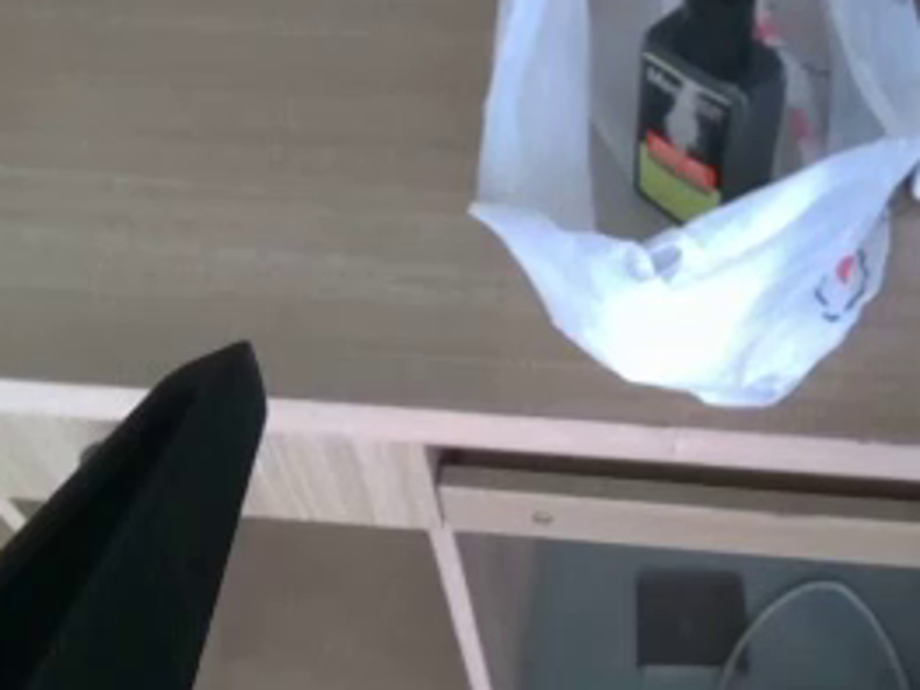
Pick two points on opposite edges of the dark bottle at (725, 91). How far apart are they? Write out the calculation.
True size ≈ 6.2 cm
Edges: (641, 91), (781, 91)
Apparent size = 781 − 641 = 140 px
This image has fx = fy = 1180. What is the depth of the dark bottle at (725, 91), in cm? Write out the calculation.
Depth = focal length × true size ÷ apparent size = 1180 × 6.2 ÷ 140 = 52.3 cm
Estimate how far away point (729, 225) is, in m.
0.42
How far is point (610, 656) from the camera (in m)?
1.17
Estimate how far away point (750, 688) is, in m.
1.15
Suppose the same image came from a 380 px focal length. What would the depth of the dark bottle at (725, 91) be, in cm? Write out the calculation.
Depth = focal length × true size ÷ apparent size = 380 × 6.2 ÷ 140 = 16.8 cm
